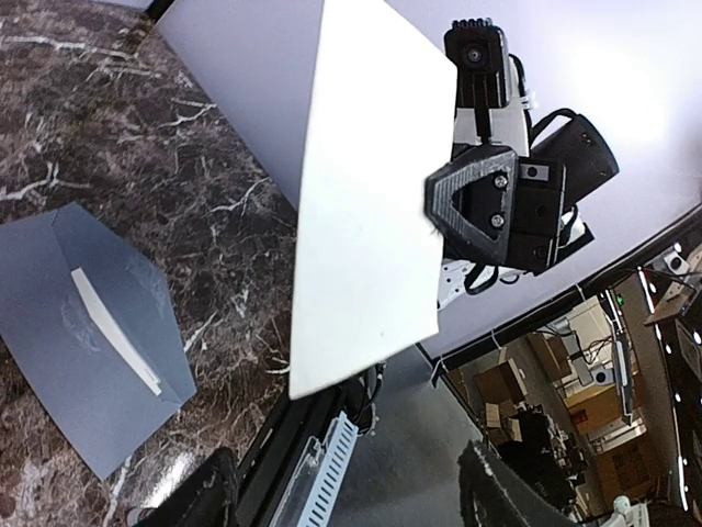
- Is the envelope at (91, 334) inside a full-height crop that spans from the image's right edge to the gripper?
- No
- To back off from the envelope, should the gripper head left or right in the camera's view?
- Right
- If the image were mistakenly rotated a full 360 degrees, which side of centre would the white strip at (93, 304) land on, left or right?
- Left
- Scanning the gripper left-to-right across the camera view, does it line up with the white strip after or before crossing where it is now?
- Before
